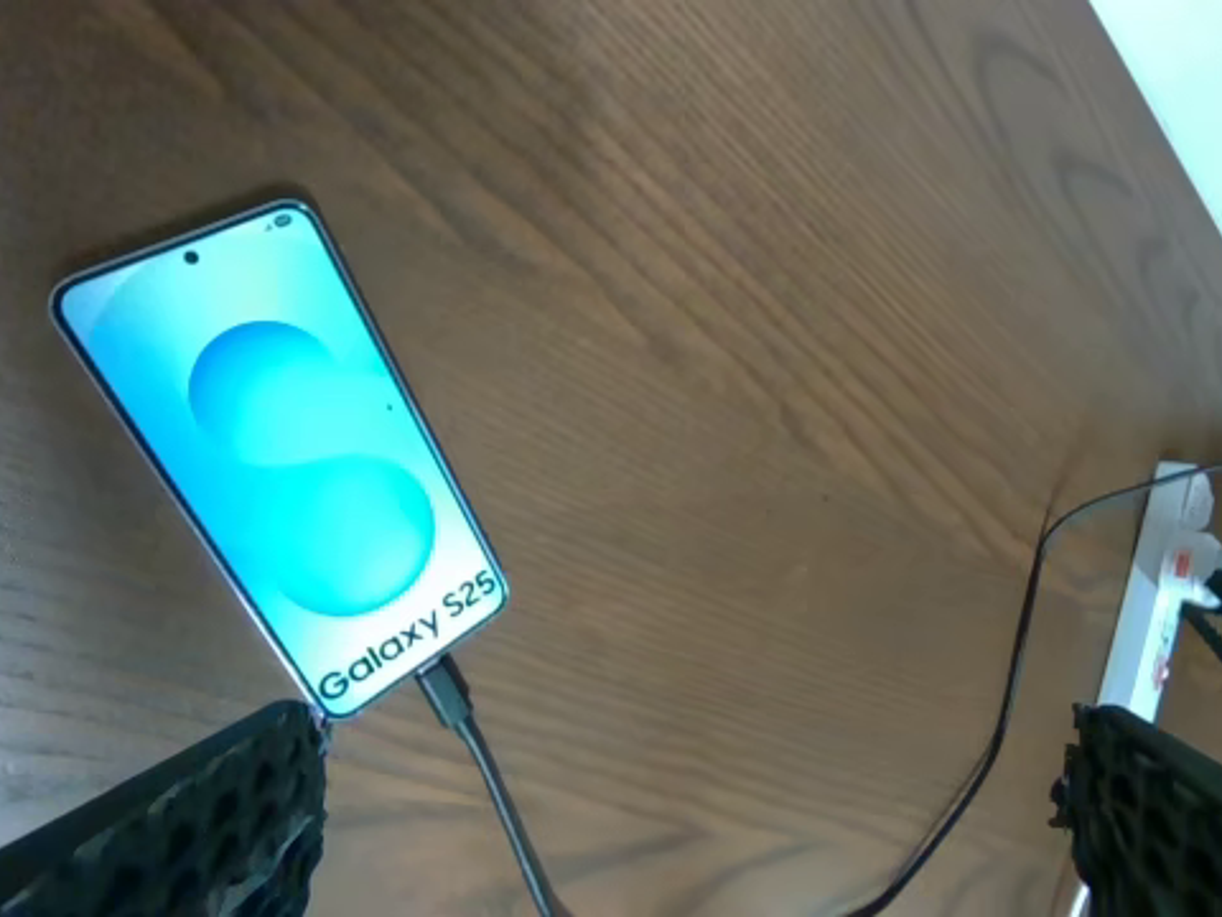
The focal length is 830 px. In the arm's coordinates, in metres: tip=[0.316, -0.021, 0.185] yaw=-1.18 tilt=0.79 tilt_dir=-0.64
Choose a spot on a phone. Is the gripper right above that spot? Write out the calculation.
Phone: pixel (217, 327)
Spot straight below the gripper: (262, 533)
Error right in the picture ≈ -0.010 m
Error up in the picture ≈ 0.058 m
Picture right, in the arm's axes = (cos(yaw), sin(yaw)) = (cos(-1.18), sin(-1.18)) = (0.381, -0.925)
Picture up, in the arm's axes = (-sin(yaw), cos(yaw)) = (0.925, 0.381)
Move = error right × picture right + error up × picture up = -0.010 × (0.381, -0.925) + 0.058 × (0.925, 0.381) = (0.050, 0.031) m
Target = tip + move = (0.316, -0.021) + (0.050, 0.031) = (0.366, 0.010) m
Distance to move = √(0.050² + 0.031²) = 0.059 m
Lined up (within 0.02 m)? 0.059 ≥ 0.02, so no
